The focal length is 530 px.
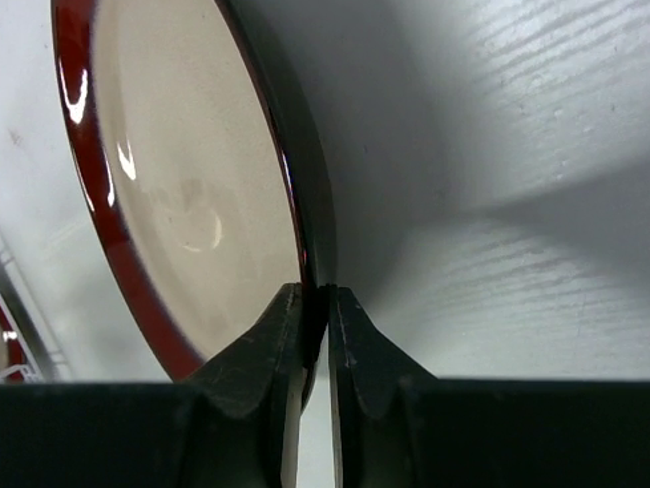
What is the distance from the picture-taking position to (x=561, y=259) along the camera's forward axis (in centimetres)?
14.3

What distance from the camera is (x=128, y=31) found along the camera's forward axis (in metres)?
0.21

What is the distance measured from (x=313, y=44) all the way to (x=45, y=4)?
18.3 cm

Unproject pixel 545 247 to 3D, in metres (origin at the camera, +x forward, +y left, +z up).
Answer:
(0.145, -0.061, -0.001)

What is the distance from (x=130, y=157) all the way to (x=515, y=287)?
0.19 meters

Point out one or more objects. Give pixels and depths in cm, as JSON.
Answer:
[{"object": "plate", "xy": [181, 160], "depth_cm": 22.2}]

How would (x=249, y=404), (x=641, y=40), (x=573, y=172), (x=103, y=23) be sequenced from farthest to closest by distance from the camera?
(x=103, y=23) > (x=573, y=172) > (x=641, y=40) > (x=249, y=404)

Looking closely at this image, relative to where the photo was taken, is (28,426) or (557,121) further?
(557,121)

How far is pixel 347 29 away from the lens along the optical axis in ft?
0.51

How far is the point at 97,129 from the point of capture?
0.26m

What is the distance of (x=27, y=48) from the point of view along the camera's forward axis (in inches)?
11.69

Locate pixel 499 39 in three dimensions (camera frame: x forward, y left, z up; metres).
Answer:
(0.130, -0.044, 0.052)

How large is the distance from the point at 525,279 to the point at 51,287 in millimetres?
406

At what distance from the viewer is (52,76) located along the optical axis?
0.29 m

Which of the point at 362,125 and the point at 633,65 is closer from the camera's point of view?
the point at 633,65

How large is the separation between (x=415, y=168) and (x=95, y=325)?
1.071 ft

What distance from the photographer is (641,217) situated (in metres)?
0.13

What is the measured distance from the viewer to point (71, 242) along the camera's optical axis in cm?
36.9
